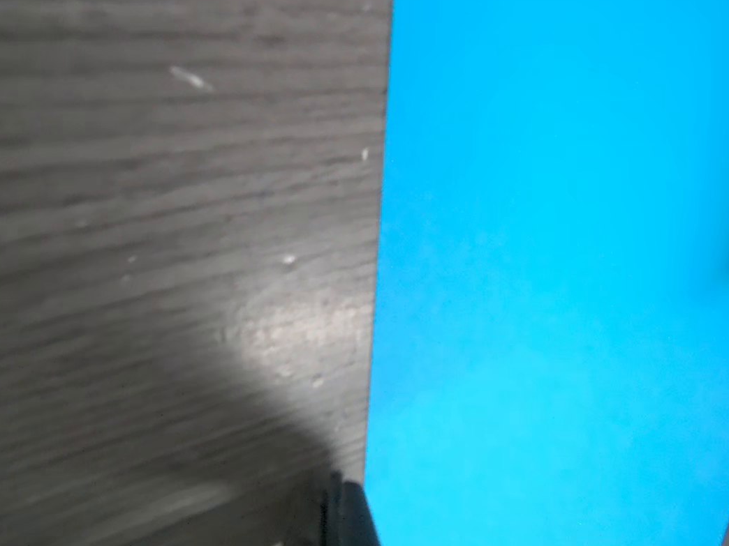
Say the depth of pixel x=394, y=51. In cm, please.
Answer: 7.2 centimeters
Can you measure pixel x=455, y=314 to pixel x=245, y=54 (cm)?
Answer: 6.1 centimeters
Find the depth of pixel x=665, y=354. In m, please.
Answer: 0.143 meters
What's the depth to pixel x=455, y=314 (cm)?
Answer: 9.7 centimeters
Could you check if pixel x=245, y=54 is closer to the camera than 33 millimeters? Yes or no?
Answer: No
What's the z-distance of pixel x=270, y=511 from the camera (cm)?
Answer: 9.3 centimeters
